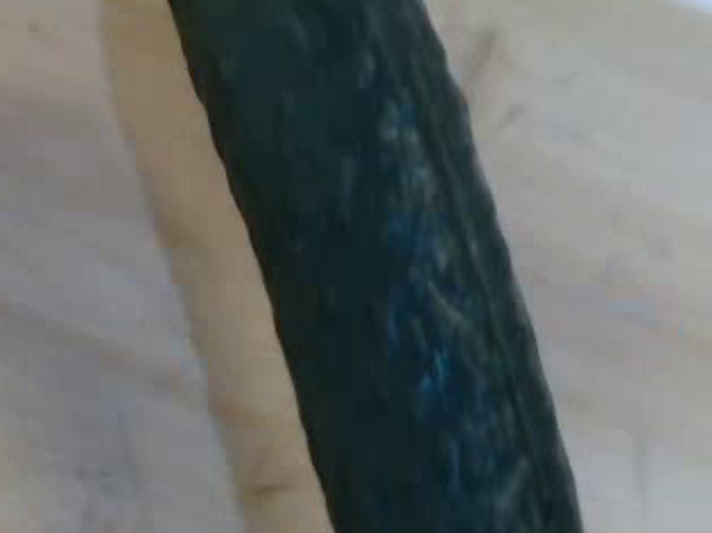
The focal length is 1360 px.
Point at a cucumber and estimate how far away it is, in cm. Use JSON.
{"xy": [313, 46], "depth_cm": 17.4}
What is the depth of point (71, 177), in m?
0.28
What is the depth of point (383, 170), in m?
0.17
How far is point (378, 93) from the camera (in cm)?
17.2
